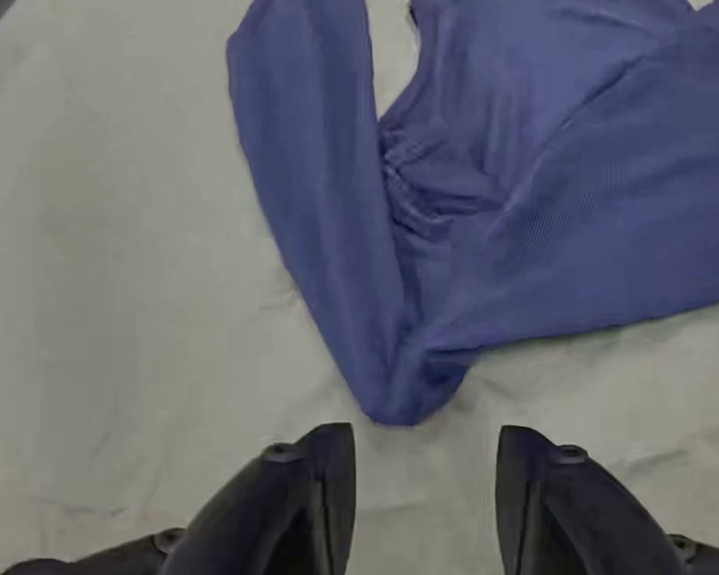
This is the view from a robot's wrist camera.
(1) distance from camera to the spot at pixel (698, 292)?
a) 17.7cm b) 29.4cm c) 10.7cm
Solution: a
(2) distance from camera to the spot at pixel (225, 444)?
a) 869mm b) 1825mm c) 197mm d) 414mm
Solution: c
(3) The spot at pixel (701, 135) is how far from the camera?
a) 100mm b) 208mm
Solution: b
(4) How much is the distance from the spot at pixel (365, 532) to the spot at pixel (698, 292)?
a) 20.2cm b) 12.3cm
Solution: a
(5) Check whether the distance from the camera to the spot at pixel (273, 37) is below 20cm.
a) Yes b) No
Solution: b
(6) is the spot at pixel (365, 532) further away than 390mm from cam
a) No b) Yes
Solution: a
